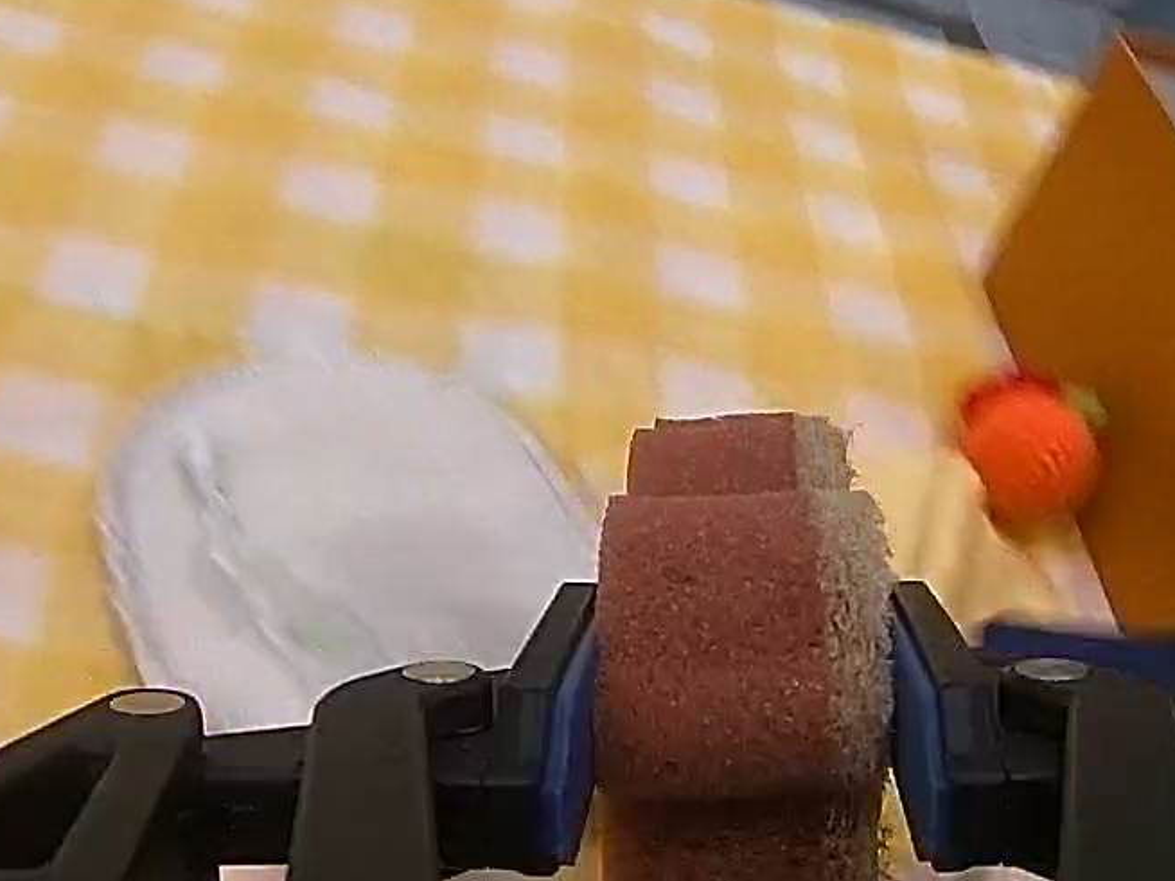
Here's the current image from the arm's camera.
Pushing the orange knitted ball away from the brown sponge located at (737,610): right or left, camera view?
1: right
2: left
1
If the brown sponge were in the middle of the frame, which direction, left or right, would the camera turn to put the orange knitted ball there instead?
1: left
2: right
2
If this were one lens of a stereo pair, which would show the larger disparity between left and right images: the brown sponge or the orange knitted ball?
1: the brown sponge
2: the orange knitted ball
1
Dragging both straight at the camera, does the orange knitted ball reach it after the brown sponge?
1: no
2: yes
2
